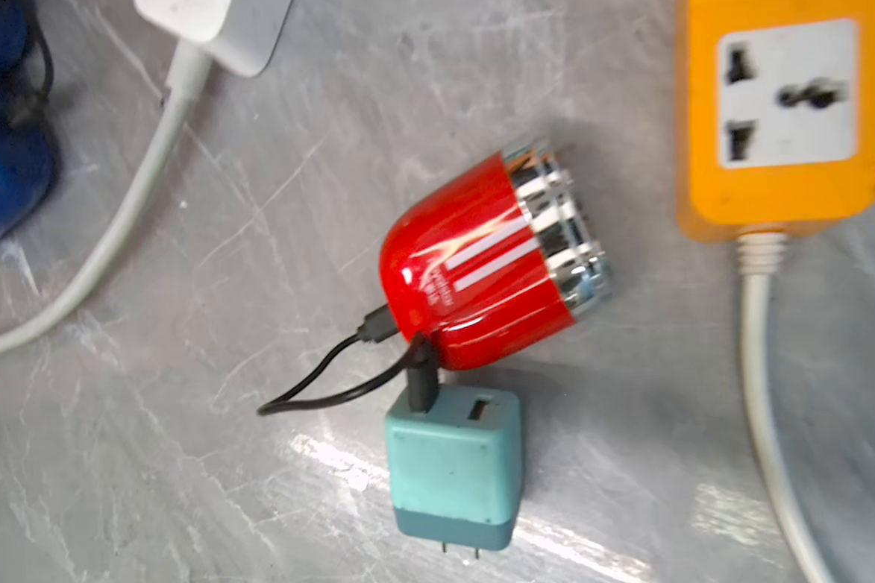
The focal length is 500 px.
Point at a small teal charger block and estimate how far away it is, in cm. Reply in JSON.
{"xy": [455, 470], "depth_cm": 15.6}
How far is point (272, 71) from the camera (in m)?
0.198
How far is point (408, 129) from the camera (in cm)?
18.9
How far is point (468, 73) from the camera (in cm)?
18.3
